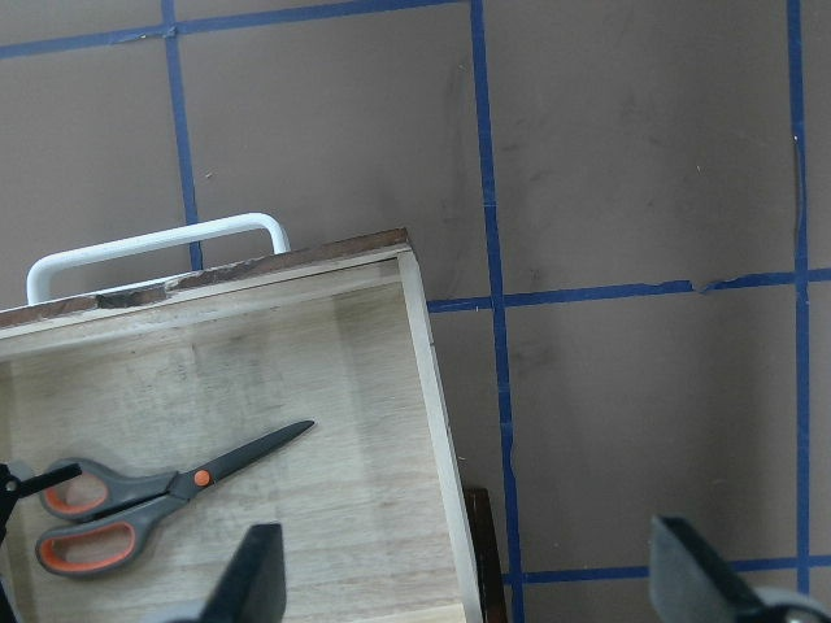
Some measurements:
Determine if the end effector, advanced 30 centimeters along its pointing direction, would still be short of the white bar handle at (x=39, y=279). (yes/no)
no
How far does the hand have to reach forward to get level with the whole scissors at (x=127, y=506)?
0.216 meters
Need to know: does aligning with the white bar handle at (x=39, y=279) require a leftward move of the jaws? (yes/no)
yes
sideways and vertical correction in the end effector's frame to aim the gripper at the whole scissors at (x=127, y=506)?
left by 0.201 meters; down by 0.090 meters
